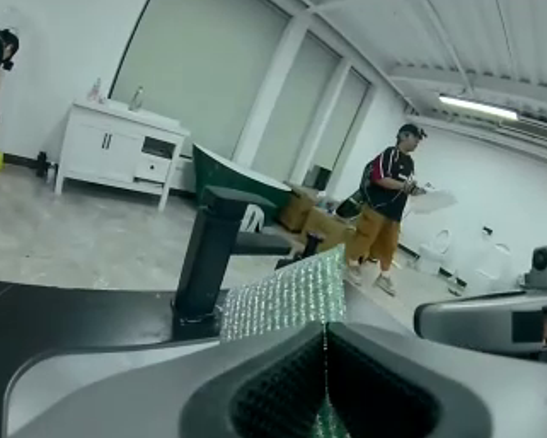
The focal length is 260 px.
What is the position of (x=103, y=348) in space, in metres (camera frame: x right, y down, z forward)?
(-0.190, 0.142, 0.251)

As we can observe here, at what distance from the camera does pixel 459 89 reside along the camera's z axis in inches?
105.22

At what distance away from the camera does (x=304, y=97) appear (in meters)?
3.271

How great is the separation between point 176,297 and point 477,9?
2924mm

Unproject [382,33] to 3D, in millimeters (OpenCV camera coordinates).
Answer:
(1322, -2401, 2622)

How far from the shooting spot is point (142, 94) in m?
2.222

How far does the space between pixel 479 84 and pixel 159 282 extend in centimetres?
392.4

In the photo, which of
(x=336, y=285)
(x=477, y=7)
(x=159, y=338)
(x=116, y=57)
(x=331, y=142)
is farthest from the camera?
(x=331, y=142)

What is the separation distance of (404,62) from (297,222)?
2863 millimetres

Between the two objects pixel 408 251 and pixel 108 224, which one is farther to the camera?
pixel 408 251

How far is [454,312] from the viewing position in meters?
0.123

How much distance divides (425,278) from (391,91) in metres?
3.221

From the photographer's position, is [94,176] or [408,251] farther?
[408,251]

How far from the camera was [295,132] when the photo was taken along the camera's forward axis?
3439 millimetres

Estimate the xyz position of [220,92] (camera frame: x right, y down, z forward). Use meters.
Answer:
(-0.635, -1.420, 2.755)

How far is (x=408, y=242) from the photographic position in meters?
4.192

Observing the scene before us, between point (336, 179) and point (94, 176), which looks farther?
point (336, 179)

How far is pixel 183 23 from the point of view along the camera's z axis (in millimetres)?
2208

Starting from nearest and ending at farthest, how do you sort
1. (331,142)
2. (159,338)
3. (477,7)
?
1. (159,338)
2. (477,7)
3. (331,142)

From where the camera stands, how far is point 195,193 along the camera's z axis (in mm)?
2861

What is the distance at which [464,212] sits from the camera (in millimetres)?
3532

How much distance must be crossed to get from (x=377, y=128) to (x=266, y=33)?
2439mm

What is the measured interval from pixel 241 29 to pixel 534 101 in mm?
3533
